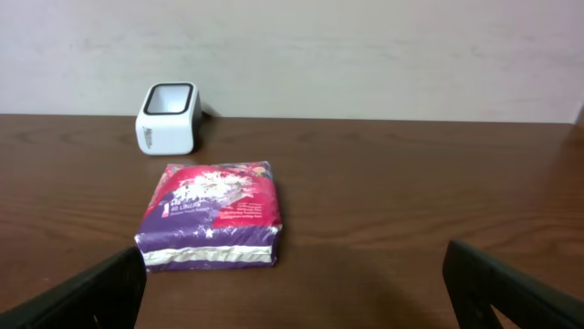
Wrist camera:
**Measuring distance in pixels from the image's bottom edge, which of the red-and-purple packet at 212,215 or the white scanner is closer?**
the red-and-purple packet

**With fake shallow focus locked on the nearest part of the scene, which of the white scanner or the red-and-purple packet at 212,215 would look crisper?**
the red-and-purple packet

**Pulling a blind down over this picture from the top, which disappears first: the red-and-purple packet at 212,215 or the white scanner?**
the white scanner

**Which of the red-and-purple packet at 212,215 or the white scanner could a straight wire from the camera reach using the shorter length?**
the red-and-purple packet

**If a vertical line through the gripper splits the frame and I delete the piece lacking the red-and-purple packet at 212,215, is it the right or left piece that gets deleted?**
right

